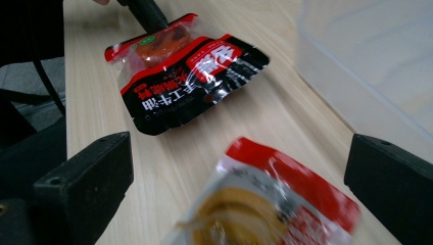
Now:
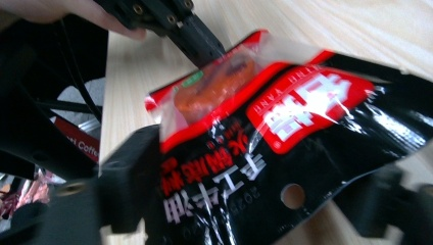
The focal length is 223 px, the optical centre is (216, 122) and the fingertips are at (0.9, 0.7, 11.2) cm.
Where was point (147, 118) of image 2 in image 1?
[108, 70]
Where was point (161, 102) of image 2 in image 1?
[121, 55]
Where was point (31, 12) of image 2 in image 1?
out of view
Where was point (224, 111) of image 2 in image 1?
[173, 61]
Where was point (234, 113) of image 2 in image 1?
[179, 62]
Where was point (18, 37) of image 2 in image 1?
out of view
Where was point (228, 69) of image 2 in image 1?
[173, 36]
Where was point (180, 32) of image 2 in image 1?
[136, 2]
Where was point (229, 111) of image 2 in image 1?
[176, 61]
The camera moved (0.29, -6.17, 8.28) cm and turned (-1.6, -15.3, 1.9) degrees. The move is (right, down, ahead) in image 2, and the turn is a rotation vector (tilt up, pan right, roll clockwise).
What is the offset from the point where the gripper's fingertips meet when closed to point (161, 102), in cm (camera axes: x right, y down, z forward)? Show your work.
Match in image 1: (121, 55)
Lens distortion: small
Without the rotation = (121, 55) rotated by (1.6, 15.3, -1.9) degrees = (183, 55)
Parallax in y = 55 - 102 = -47 px
Pixels from centre = 55 - 122 = -67 px
Depth = (focal length * move down - pixels from centre * move ahead) / parallax = (223 * (-6.17) - (-67) * 8.28) / (-47) = (-1375.91 - (-554.76)) / (-47) = -821.15 / (-47) = 17.5 cm
Right of the camera = (x - centre x) * depth / focal length = (161 - 216) * 17.5 / 223 = -4.3 cm
Down from the camera = (y - centre y) * depth / focal length = (102 - 122) * 17.5 / 223 = -1.6 cm
From the fingertips = (right, down, depth) - fingertips = (-4.3, -1.6, 17.5) - (0.9, 0.7, 11.2) = (-5.2, -2.3, 6.3) cm
Would the fingertips close on that exact spot? no
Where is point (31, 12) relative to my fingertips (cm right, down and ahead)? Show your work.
Match in image 1: out of view, so can't triangulate
Depth ~ 17.4 cm
Right of the camera ~ -14.6 cm
Down from the camera ~ -8.7 cm
From the fingertips = (right, down, depth) - fingertips = (-14.6, -8.7, 17.4) - (0.9, 0.7, 11.2) = (-15.5, -9.4, 6.2) cm
Would the fingertips close on that exact spot? no
